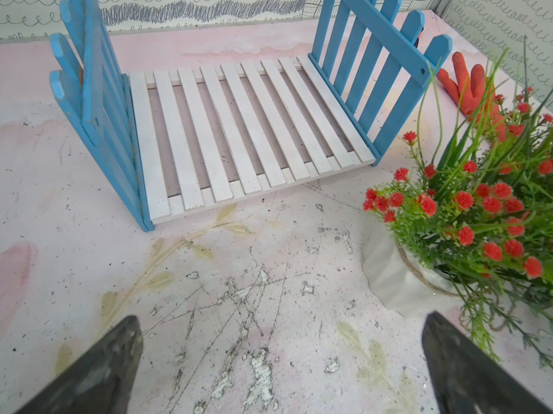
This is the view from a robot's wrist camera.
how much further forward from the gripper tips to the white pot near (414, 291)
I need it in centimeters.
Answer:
Around 11.2 centimeters.
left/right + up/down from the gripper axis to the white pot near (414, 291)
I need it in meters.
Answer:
Right: 0.113 meters, then down: 0.111 meters.
